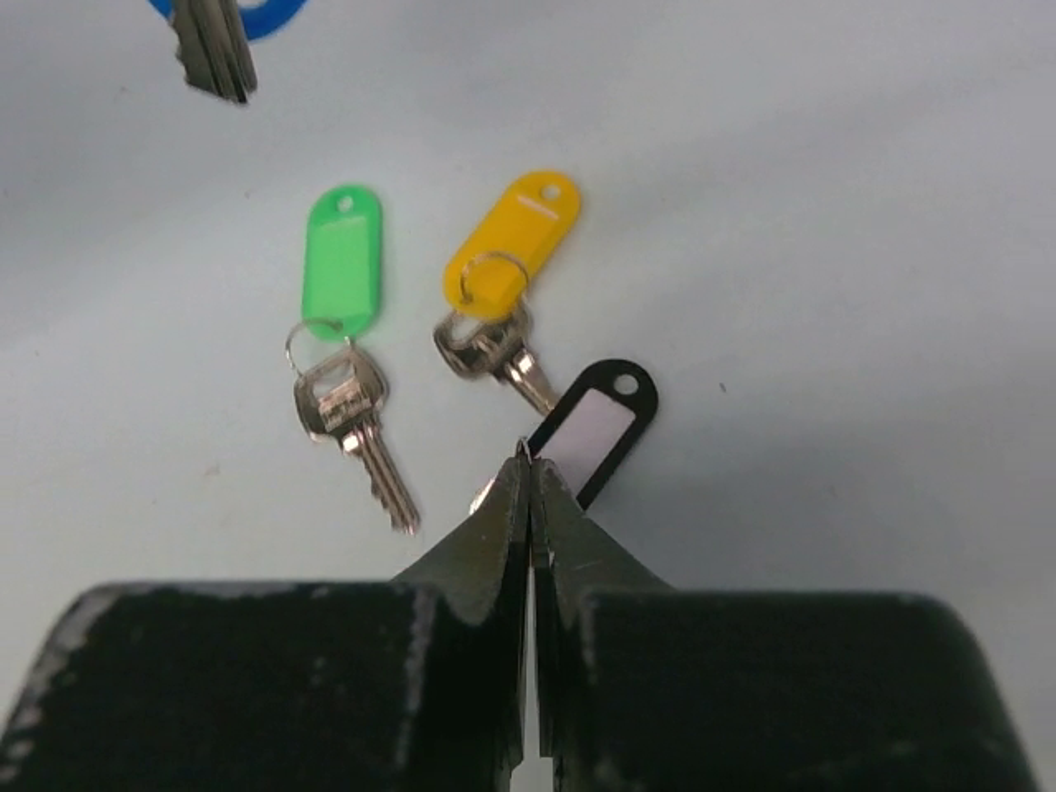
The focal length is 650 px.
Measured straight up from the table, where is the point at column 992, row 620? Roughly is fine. 0.00 meters
